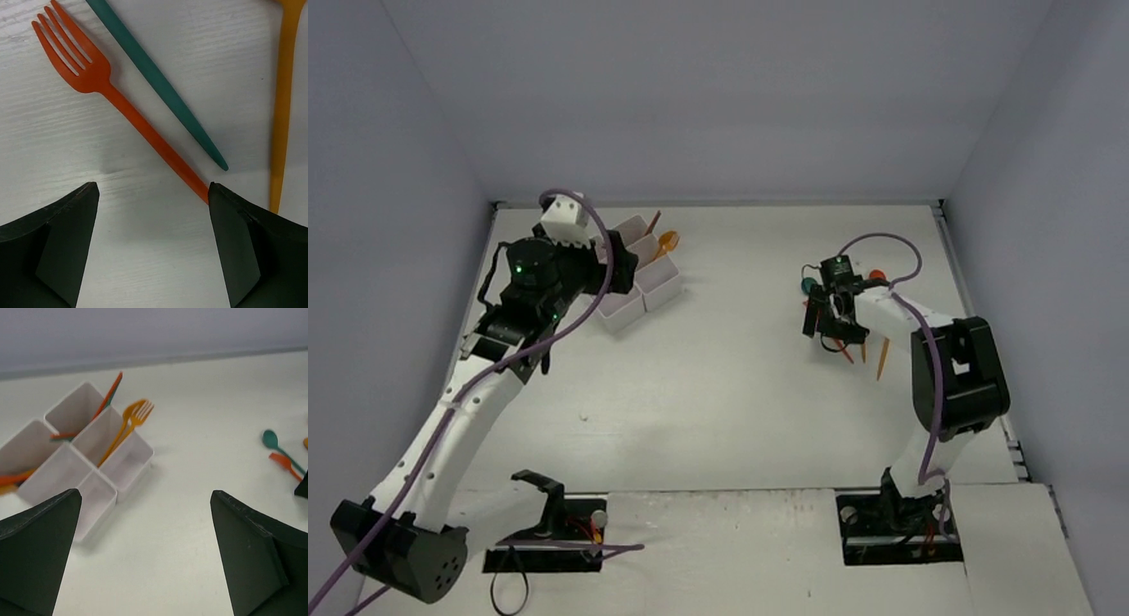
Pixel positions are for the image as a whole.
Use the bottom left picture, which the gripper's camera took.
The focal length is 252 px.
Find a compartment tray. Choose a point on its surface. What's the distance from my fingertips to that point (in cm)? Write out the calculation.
Where the fingertips would meet: at (145, 494), depth ≈ 14.9 cm
Compartment tray: at (131, 462), depth ≈ 47.9 cm
Forward = object depth - fingertip depth = 47.9 - 14.9 = 33.0 cm
Right of the fingertips ≈ -3.8 cm
Down from the fingertips ≈ -2.4 cm
Total distance = sqrt(forward^2 + right^2 + down^2) = sqrt(33.0^2 + (-3.8)^2 + (-2.4)^2) = 33.3 cm
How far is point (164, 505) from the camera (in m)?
0.46
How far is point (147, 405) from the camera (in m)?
0.39
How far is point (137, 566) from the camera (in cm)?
40.9
